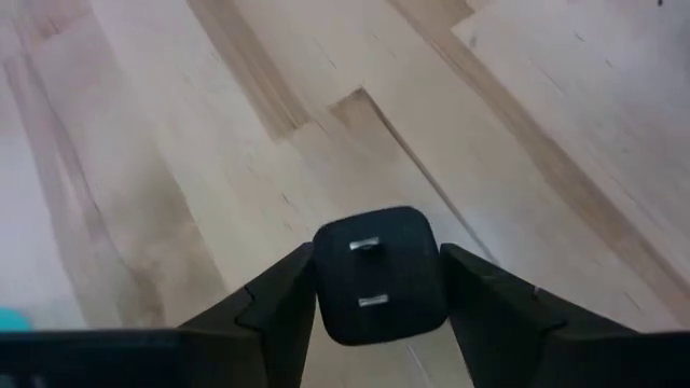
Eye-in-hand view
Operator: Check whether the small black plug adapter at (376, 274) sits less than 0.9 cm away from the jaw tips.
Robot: Nope
